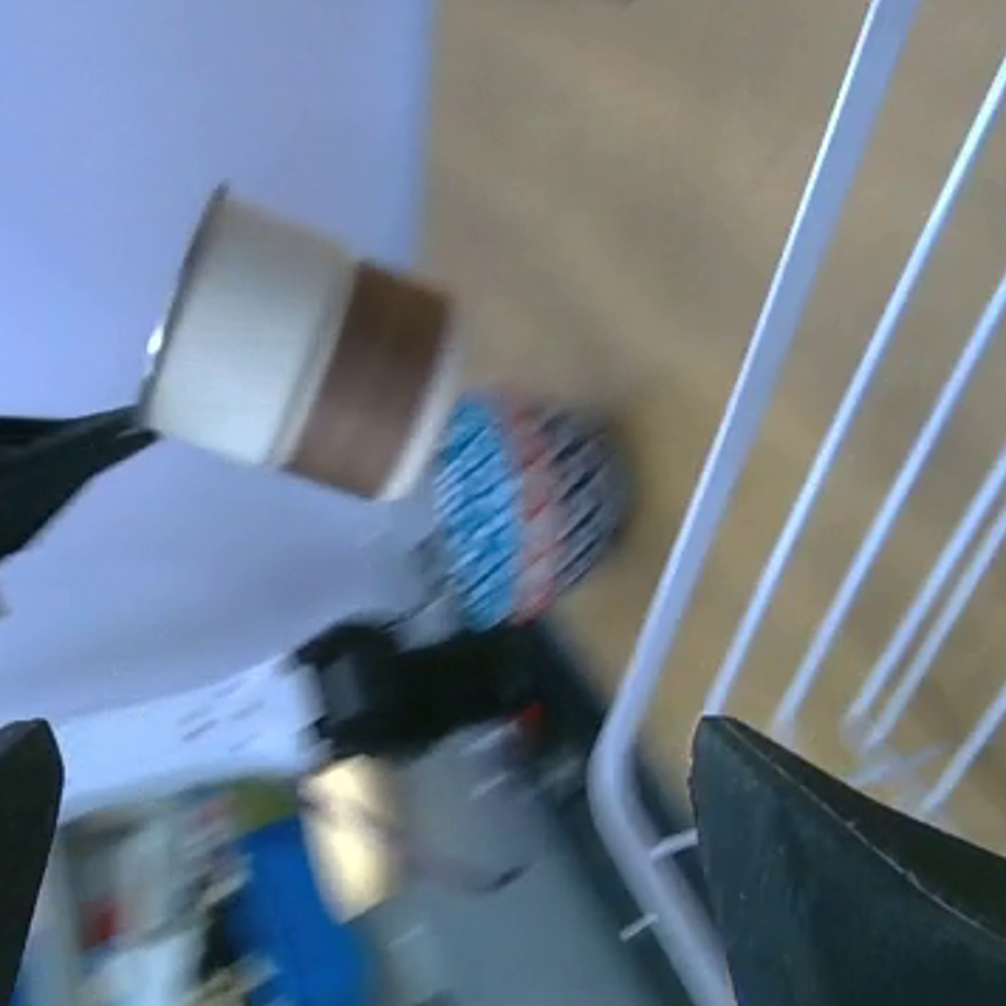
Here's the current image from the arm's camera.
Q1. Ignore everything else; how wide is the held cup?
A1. 8.7 centimetres

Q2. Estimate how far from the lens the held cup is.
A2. 32.0 centimetres

